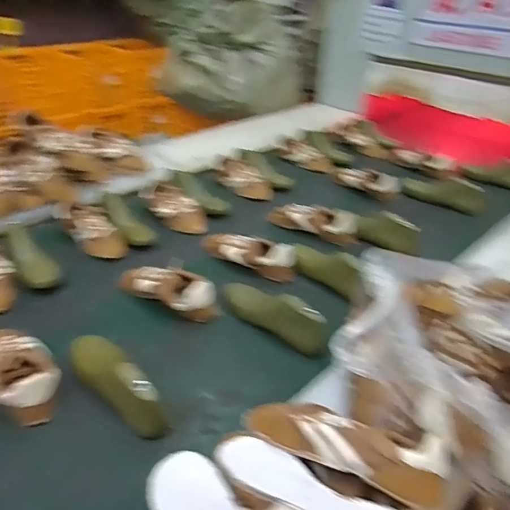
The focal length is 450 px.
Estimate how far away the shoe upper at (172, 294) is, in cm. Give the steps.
Edge pixels: (123, 272), (219, 315)
Real size ≈ 21.2 cm
Apparent size = √((219 - 123)² + (315 - 272)²) = 105 px
Depth = focal length × real size / apparent size = 450 × 21.2 / 105 = 90.9 cm
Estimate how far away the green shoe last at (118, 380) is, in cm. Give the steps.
Edge pixels: (74, 339), (168, 429)
Real size ≈ 20.4 cm
Apparent size = √((168 - 74)² + (429 - 339)²) = 130 px
Depth = focal length × real size / apparent size = 450 × 20.4 / 130 = 70.6 cm
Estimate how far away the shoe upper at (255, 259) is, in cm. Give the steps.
Edge pixels: (201, 243), (295, 266)
Real size ≈ 22.6 cm
Apparent size = √((295 - 201)² + (266 - 243)²) = 97 px
Depth = focal length × real size / apparent size = 450 × 22.6 / 97 = 104.8 cm
